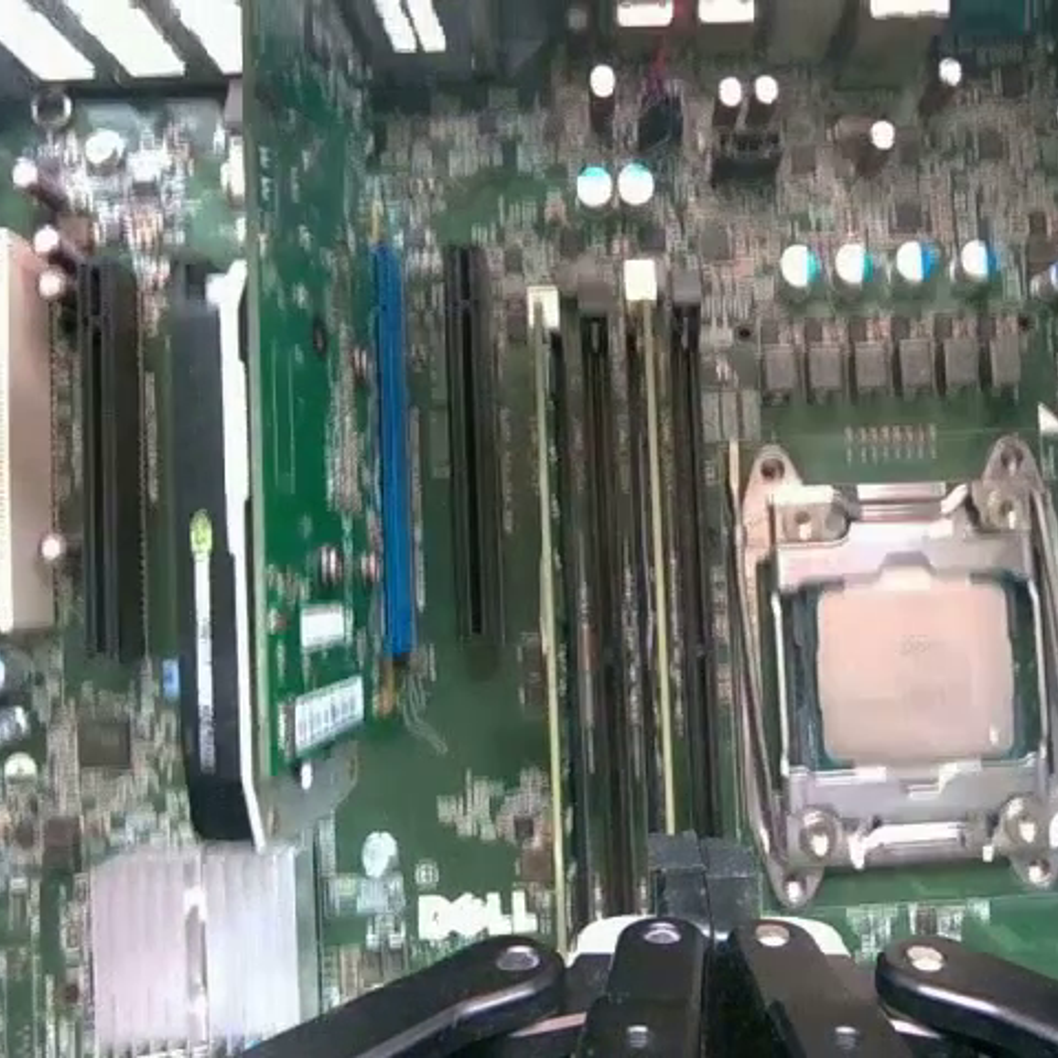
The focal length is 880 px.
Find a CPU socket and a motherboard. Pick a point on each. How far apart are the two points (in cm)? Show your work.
CPU socket: at (915, 717), depth ≈ 19.3 cm
Motherboard: at (607, 468), depth ≈ 19.9 cm
Gap across the image ≈ 8.8 cm
Depth gap = 19.9 - 19.3 = 0.6 cm
Straight-line distance = √(gap across the image² + depth gap²) = √(8.8² + 0.6²) = 8.8 cm
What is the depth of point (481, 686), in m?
0.199
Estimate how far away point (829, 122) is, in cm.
20.6
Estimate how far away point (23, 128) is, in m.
0.202
